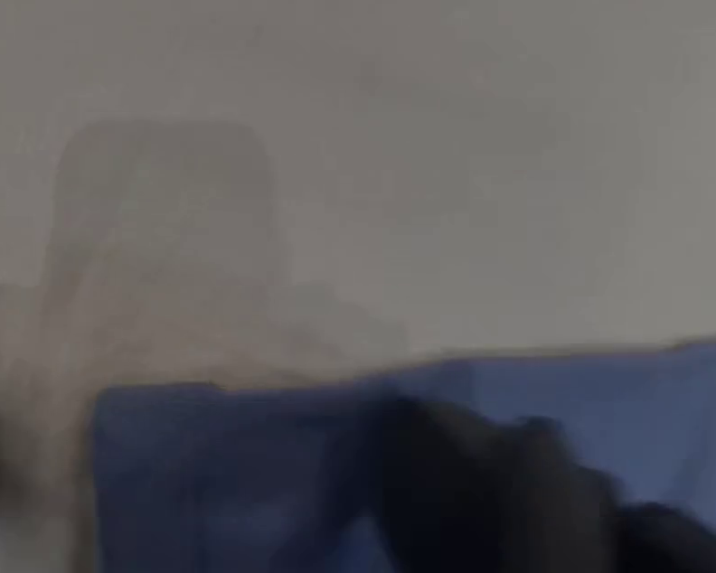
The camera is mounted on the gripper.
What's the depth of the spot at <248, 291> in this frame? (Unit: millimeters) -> 102 mm
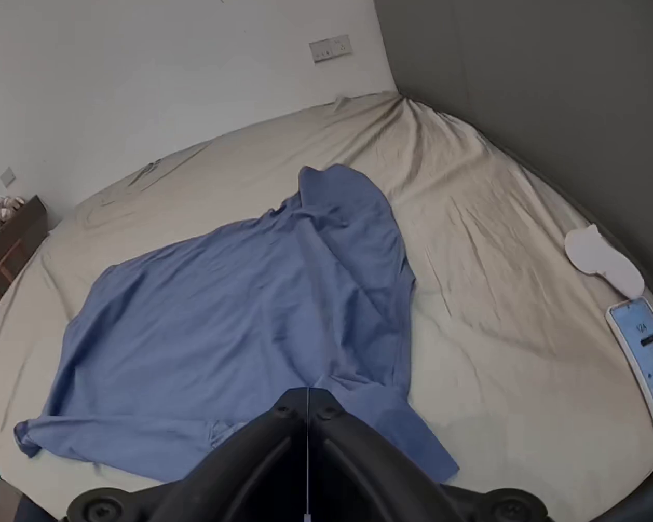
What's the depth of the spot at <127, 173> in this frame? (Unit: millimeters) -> 1367 mm
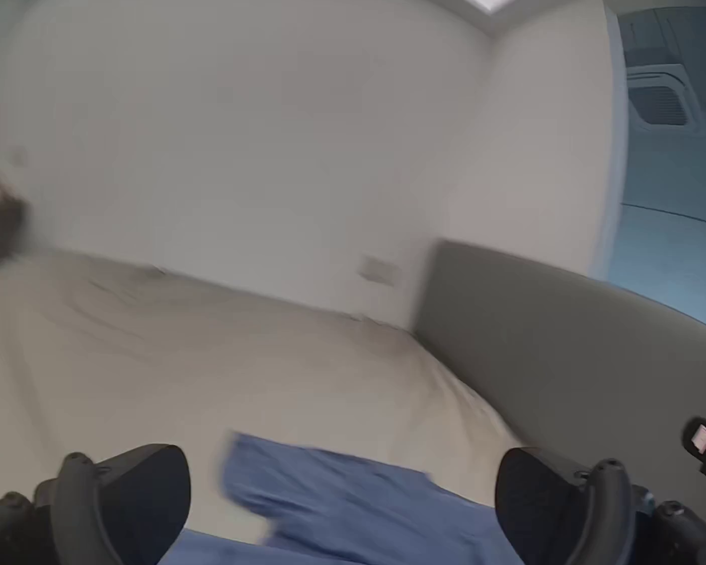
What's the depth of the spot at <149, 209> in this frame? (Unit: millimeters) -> 1087 mm
